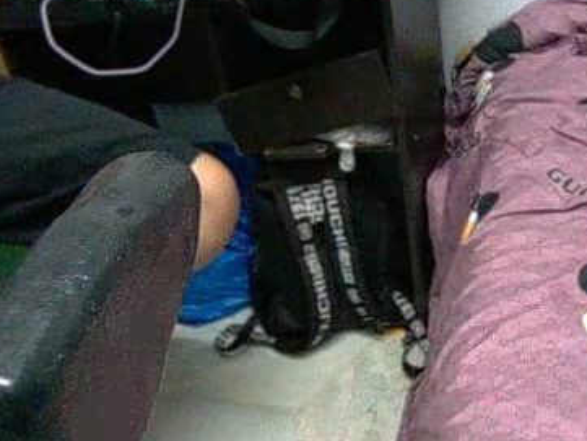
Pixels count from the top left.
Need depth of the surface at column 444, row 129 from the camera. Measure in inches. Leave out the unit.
49.7
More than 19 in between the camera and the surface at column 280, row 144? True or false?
true
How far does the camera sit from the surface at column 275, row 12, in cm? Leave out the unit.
93.8
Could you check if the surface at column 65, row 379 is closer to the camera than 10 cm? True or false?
true
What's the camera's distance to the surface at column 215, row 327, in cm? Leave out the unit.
136.6
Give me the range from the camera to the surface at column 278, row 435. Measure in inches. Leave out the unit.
43.2
